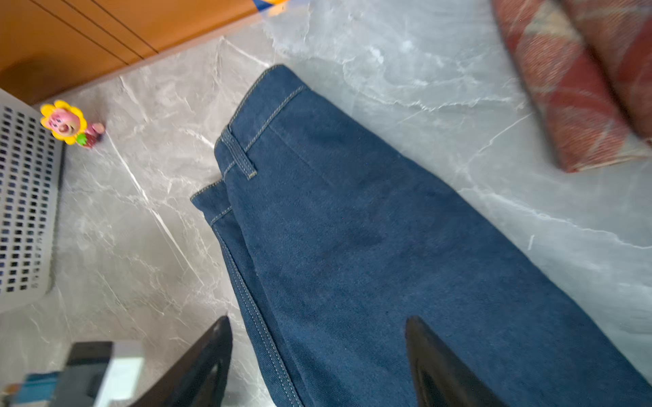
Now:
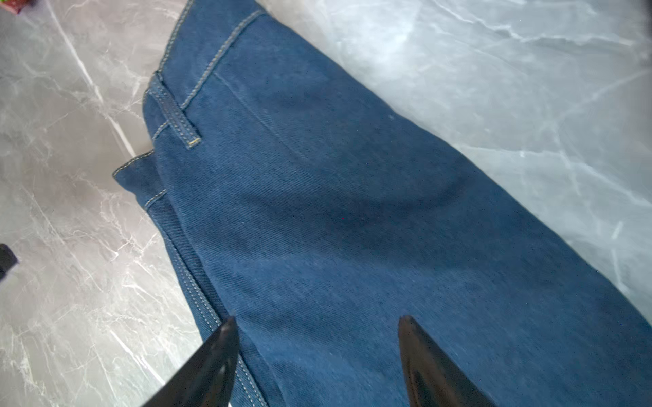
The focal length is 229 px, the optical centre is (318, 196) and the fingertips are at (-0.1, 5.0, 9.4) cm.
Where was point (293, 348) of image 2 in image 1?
[316, 340]
